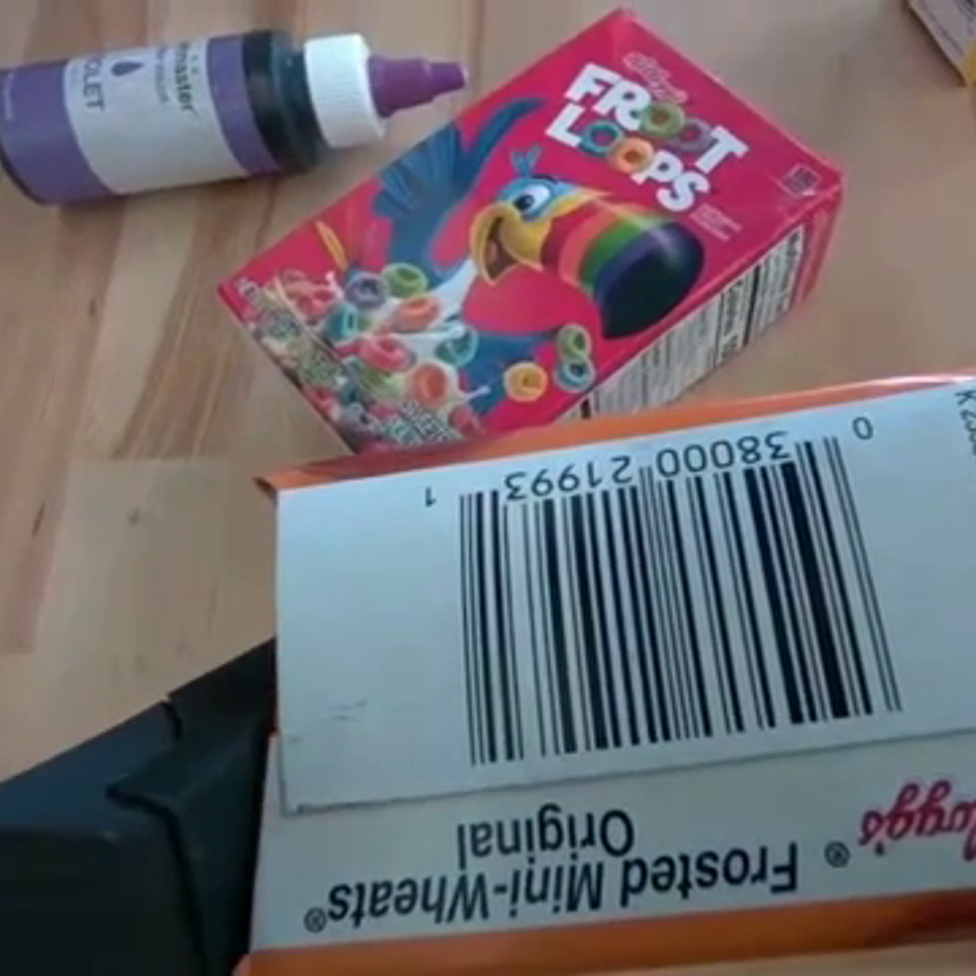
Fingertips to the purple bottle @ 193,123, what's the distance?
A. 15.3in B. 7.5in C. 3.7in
B.
